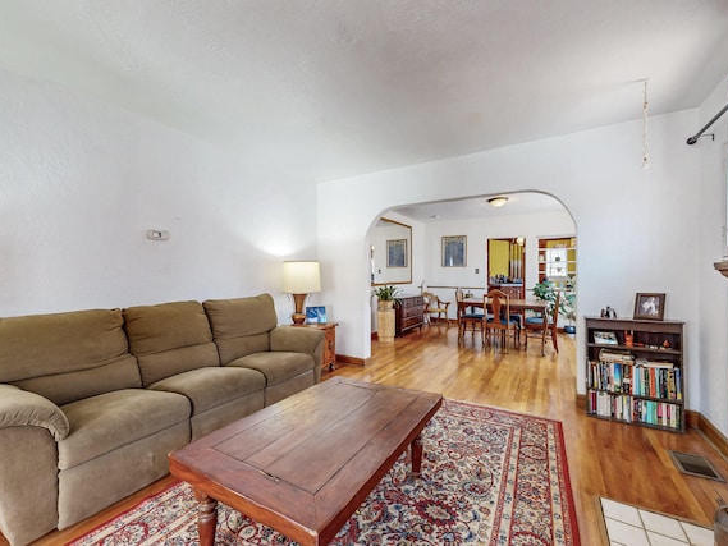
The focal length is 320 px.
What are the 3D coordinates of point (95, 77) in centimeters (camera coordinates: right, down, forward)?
(-175, -128, 211)

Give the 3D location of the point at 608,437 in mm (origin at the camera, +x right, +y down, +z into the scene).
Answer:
(1776, 1200, 2326)

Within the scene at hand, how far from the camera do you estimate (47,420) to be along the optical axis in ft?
4.75

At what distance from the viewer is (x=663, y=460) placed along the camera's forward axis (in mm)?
2034

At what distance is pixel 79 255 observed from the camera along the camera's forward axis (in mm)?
2326

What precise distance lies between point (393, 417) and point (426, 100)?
216 centimetres

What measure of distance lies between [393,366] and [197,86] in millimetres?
3509

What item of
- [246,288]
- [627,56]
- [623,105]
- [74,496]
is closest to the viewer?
[74,496]

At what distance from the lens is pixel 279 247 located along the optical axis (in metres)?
3.96

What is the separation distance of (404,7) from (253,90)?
119cm

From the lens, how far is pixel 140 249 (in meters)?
2.66

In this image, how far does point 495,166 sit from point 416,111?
1.24 metres

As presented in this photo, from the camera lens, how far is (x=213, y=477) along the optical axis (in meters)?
1.20

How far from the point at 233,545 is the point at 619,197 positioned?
11.9 feet

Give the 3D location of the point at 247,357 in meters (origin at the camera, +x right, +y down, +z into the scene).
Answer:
(-1.04, 0.76, 2.89)

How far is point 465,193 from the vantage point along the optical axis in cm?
350

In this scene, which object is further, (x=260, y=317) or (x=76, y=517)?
(x=260, y=317)

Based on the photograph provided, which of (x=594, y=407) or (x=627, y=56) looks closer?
(x=627, y=56)

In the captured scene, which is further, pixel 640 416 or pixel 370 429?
pixel 640 416

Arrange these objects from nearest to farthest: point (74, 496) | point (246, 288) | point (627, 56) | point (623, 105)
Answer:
1. point (74, 496)
2. point (627, 56)
3. point (623, 105)
4. point (246, 288)

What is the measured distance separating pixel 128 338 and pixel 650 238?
165 inches

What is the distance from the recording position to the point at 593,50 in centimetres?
183

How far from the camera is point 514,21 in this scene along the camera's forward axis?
160 cm
